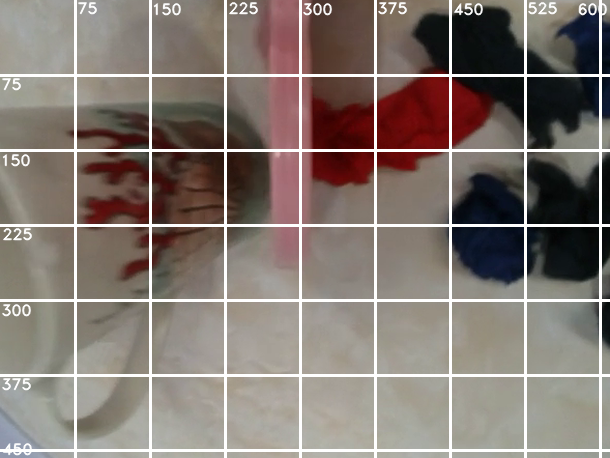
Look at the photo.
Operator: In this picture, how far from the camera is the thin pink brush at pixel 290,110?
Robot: 11.9 centimetres
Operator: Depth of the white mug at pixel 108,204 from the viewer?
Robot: 15.7 centimetres
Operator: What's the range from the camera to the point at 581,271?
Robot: 18.7 centimetres
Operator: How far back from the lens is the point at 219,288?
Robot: 29.0 centimetres
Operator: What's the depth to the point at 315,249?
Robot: 25.4 centimetres
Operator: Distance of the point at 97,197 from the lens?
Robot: 15.3 centimetres
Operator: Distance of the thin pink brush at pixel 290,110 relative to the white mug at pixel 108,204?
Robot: 7.2 centimetres
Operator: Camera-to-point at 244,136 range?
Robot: 24.0 centimetres
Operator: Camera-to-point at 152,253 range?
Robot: 17.5 centimetres
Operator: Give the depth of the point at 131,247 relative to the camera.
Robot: 16.5 centimetres
